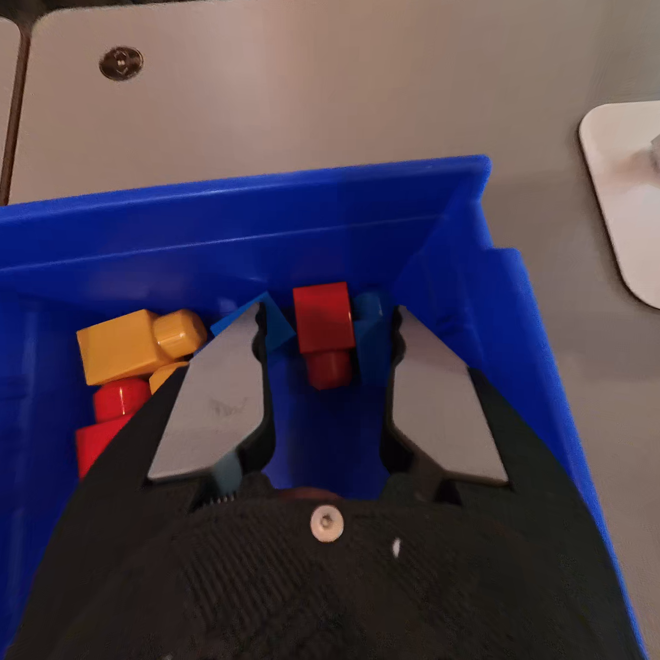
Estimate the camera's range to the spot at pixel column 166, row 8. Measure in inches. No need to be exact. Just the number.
9
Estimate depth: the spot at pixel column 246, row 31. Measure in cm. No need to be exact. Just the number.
23
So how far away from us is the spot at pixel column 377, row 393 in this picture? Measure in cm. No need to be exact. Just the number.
18
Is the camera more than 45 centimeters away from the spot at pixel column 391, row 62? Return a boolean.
false
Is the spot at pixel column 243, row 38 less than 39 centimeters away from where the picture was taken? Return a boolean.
true
